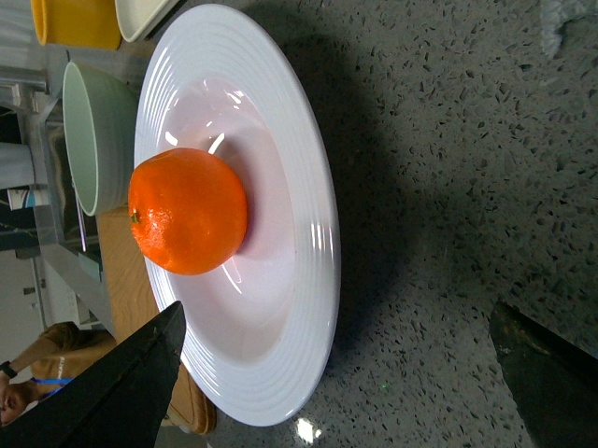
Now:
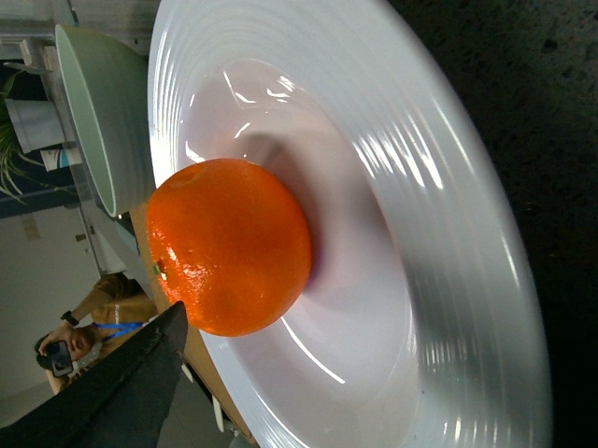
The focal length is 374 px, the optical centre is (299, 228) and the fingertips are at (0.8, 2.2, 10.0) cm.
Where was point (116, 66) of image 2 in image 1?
[114, 94]
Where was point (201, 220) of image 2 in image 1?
[171, 178]
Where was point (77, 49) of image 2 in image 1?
[84, 77]
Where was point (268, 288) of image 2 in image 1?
[213, 230]
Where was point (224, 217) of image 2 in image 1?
[187, 177]
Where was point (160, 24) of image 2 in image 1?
[161, 44]
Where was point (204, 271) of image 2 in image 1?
[169, 212]
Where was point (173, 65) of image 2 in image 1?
[163, 78]
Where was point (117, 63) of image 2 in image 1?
[115, 91]
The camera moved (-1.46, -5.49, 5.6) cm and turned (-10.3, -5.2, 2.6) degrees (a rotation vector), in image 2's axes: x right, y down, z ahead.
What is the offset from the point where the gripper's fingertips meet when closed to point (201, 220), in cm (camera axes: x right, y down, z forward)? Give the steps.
Same point in image 1: (171, 178)
Lens distortion: small
Corrected for the turn = (171, 178) rotated by (10.3, 5.2, -2.6) degrees = (200, 115)
Parallax in y = 115 - 220 = -105 px
Pixels from centre = 115 - 228 = -113 px
Depth = (focal length * move down - pixels from centre * move ahead) / parallax = (374 * (-5.49) - (-113) * 5.6) / (-105) = (-2053.26 - (-632.8)) / (-105) = -1420.46 / (-105) = 13.5 cm
Right of the camera = (x - centre x) * depth / focal length = (201 - 299) * 13.5 / 374 = -3.5 cm
Down from the camera = (y - centre y) * depth / focal length = (220 - 228) * 13.5 / 374 = -0.3 cm
From the fingertips = (right, down, depth) - fingertips = (-3.5, -0.3, 13.5) - (0.8, 2.2, 10.0) = (-4.3, -2.5, 3.5) cm
If I closed now, would that point be between the fingertips? no
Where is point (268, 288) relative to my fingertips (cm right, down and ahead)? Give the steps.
Same point in image 1: (213, 230)
Lens distortion: small
Corrected for the turn = (213, 230) rotated by (10.3, 5.2, -2.6) degrees = (246, 166)
Parallax in y = 166 - 288 = -122 px
Pixels from centre = 166 - 228 = -62 px
Depth = (focal length * move down - pixels from centre * move ahead) / parallax = (374 * (-5.49) - (-62) * 5.6) / (-122) = (-2053.26 - (-347.2)) / (-122) = -1706.06 / (-122) = 14.0 cm
Right of the camera = (x - centre x) * depth / focal length = (268 - 299) * 14.0 / 374 = -1.2 cm
Down from the camera = (y - centre y) * depth / focal length = (288 - 228) * 14.0 / 374 = 2.2 cm
From the fingertips = (right, down, depth) - fingertips = (-1.2, 2.2, 14.0) - (0.8, 2.2, 10.0) = (-2.0, 0.0, 4.0) cm
If I closed now, would that point be between the fingertips? no
